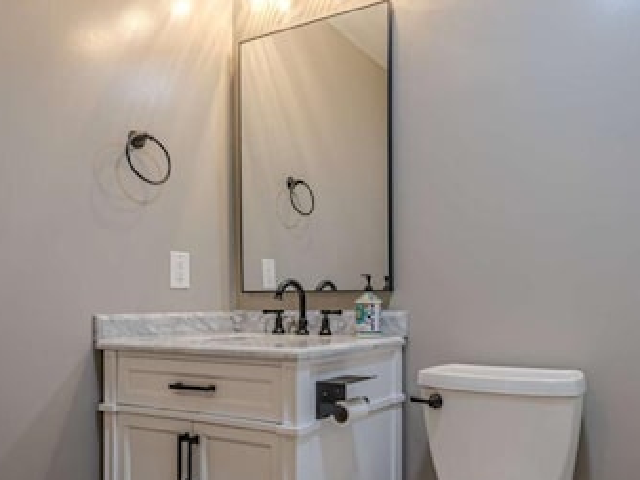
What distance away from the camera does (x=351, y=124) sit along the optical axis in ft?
6.23

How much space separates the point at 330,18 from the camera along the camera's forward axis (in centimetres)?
199

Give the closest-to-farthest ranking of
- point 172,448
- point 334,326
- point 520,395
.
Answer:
1. point 520,395
2. point 172,448
3. point 334,326

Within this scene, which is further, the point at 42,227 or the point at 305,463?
the point at 42,227

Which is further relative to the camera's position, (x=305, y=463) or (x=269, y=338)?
(x=269, y=338)

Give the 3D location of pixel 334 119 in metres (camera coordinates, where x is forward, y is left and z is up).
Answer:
(1.95, -0.07, 0.41)

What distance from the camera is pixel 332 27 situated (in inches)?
77.9

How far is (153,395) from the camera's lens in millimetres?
1586

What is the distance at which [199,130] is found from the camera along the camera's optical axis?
2096mm

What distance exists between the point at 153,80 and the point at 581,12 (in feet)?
4.43

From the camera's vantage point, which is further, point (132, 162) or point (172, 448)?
point (132, 162)

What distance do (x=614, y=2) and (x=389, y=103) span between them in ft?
2.34

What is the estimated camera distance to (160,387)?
5.15ft

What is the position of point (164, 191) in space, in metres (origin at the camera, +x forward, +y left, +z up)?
(1.96, 0.50, 0.15)

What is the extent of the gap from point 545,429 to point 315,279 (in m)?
0.96

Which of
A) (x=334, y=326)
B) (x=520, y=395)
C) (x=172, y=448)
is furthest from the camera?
(x=334, y=326)

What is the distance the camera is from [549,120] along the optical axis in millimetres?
1504

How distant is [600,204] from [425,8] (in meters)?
0.86

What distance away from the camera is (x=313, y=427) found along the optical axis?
4.31ft

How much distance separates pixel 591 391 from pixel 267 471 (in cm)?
89

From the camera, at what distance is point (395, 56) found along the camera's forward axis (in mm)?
1840

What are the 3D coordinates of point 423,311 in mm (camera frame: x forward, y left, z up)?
(1680, -336, -230)

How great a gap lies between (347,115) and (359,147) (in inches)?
5.0
